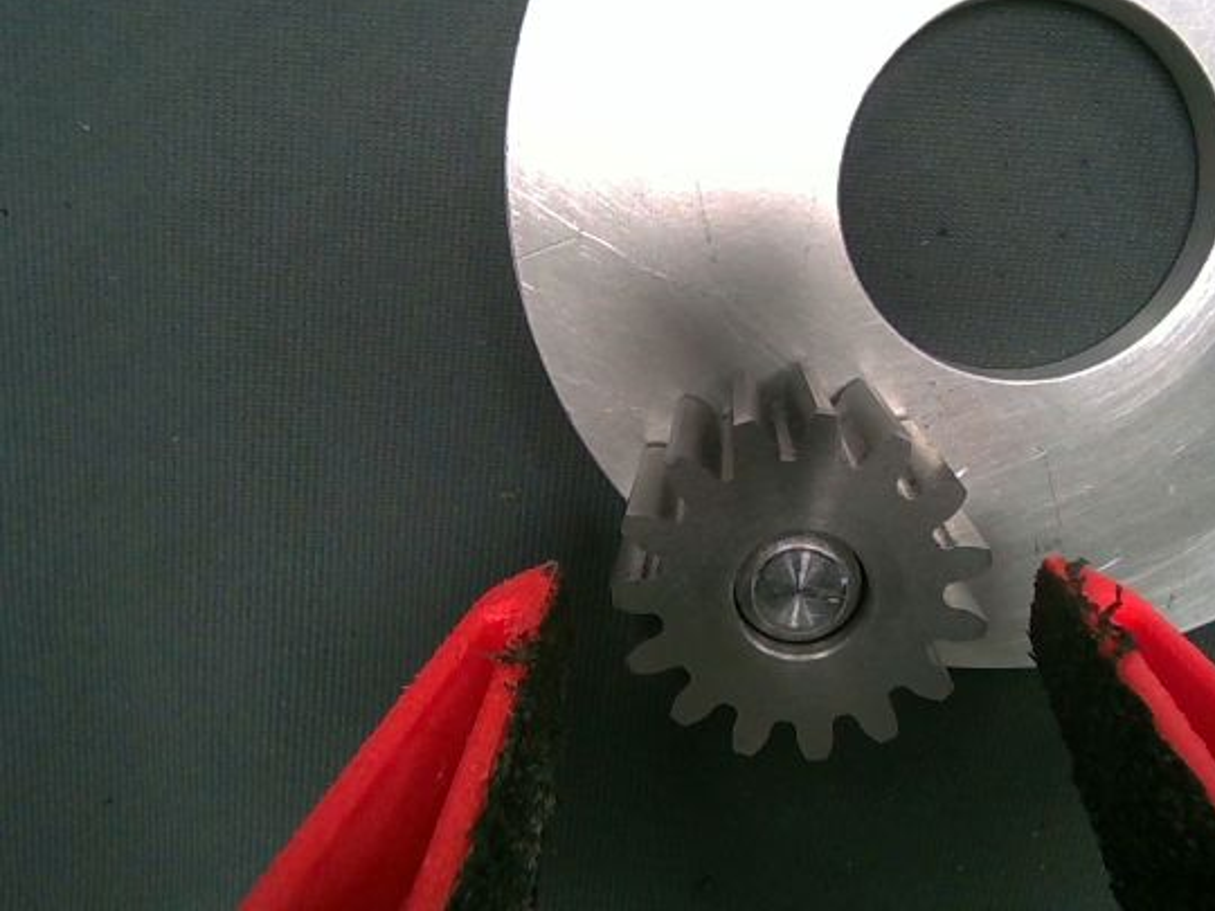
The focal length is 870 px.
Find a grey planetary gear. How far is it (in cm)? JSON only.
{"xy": [797, 583], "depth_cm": 9.4}
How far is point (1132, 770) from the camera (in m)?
0.07
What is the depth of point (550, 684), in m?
0.09
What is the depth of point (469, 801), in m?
0.07
